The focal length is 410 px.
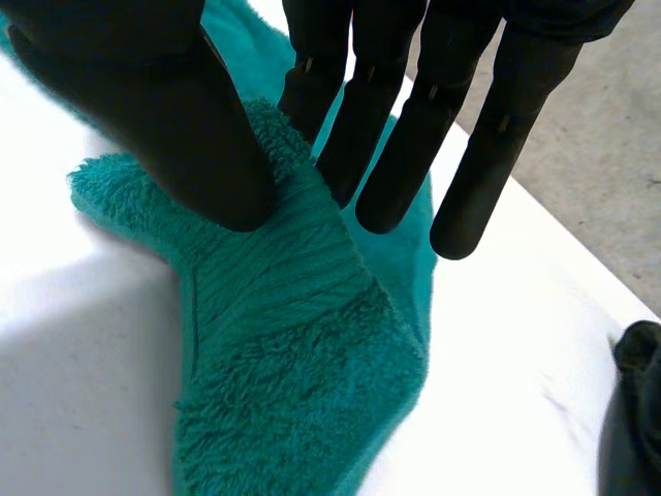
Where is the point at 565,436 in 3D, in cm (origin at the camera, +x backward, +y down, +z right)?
(-21.2, 10.1, 12.6)

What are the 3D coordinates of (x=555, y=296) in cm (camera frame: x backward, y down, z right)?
(-33.6, 4.3, 19.0)

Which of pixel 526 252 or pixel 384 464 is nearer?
pixel 384 464

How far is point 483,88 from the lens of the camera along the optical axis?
1.811ft

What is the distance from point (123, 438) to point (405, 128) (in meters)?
0.119

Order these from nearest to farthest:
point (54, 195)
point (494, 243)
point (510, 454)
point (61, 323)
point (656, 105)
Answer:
point (61, 323), point (54, 195), point (510, 454), point (494, 243), point (656, 105)

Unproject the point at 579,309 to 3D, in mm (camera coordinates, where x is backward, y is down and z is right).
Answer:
(-349, 56, 219)

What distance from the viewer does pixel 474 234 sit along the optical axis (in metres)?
0.119

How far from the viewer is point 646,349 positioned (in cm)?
29.8

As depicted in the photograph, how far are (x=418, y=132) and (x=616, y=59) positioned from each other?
1.648 ft

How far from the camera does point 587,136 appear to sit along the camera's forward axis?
50.8 cm

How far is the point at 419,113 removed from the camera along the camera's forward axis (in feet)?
0.413

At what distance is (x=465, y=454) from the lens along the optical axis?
166 mm

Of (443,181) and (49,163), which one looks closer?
(49,163)

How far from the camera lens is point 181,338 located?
0.128m

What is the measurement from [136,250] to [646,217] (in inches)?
22.97

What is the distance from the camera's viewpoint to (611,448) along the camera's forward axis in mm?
224

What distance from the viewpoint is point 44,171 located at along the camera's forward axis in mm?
138

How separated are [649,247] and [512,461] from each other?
46.4 centimetres

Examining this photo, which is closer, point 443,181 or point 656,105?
point 443,181

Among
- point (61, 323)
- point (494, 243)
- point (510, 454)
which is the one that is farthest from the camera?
point (494, 243)

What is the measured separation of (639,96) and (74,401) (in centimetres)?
60.5

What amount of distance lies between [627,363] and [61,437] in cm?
36.1
